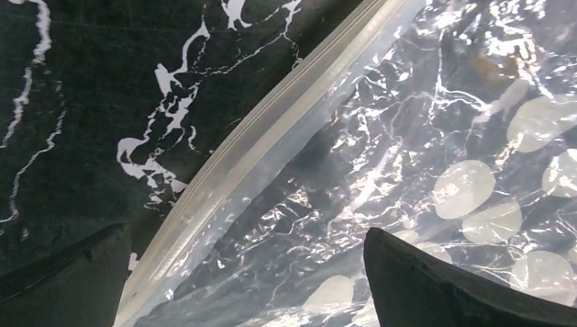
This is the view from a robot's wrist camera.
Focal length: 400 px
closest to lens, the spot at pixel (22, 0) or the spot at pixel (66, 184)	spot at pixel (22, 0)
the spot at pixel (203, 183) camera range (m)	0.149
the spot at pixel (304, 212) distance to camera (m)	0.174
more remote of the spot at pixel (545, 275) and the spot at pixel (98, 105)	spot at pixel (545, 275)
